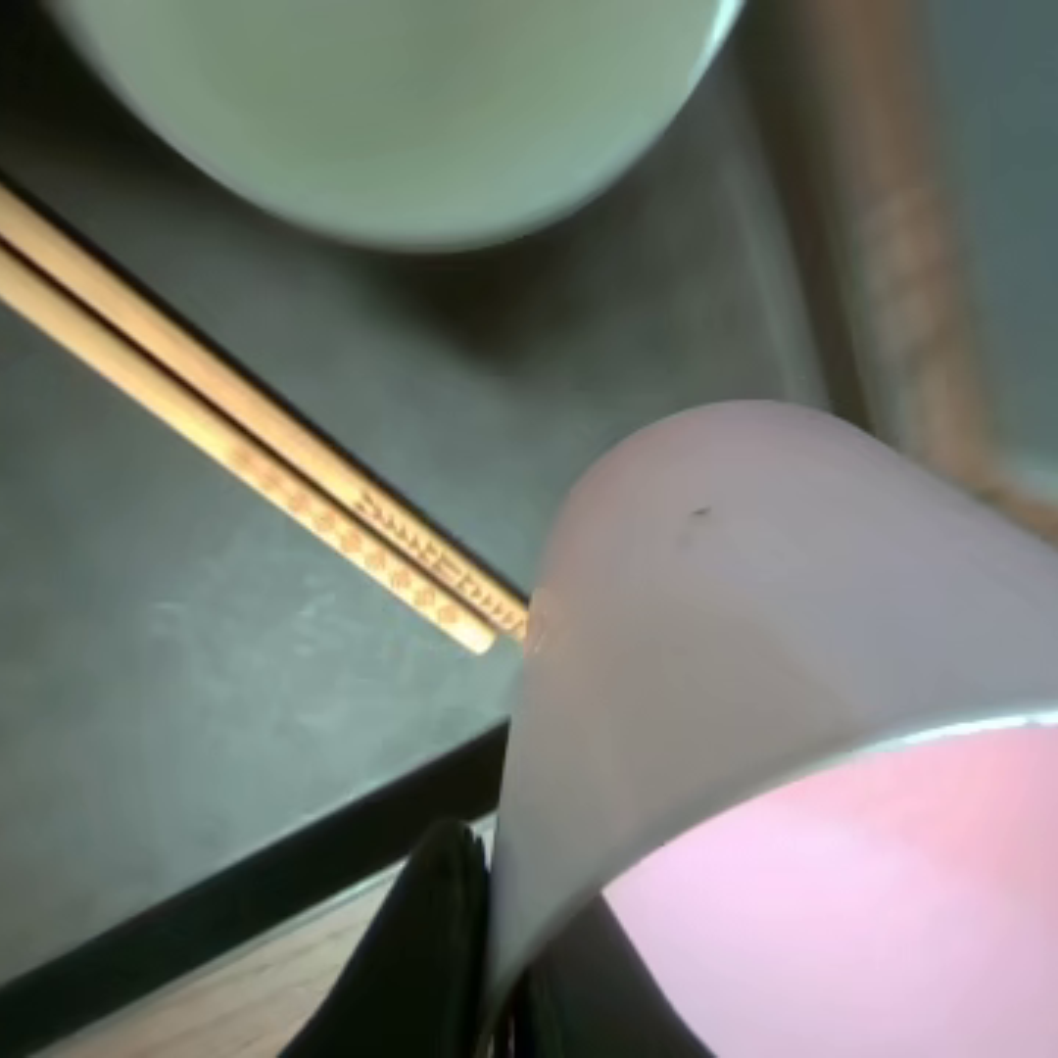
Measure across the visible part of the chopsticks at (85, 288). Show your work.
Actual size ≈ 1.7 cm
Opposite edges: (50, 335), (107, 260)
Size in pixels = √((107 - 50)² + (335 - 260)²) = 94 px
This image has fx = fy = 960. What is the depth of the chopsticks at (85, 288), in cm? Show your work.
Depth = focal length · actual size / size in pixels = 960 · 1.7 / 94 = 17.4 cm
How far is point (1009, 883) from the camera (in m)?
0.107
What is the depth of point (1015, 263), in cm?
20.5
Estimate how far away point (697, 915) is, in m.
0.115
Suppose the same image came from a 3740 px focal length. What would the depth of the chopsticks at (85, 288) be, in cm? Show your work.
Depth = focal length · actual size / size in pixels = 3740 · 1.7 / 94 = 67.6 cm
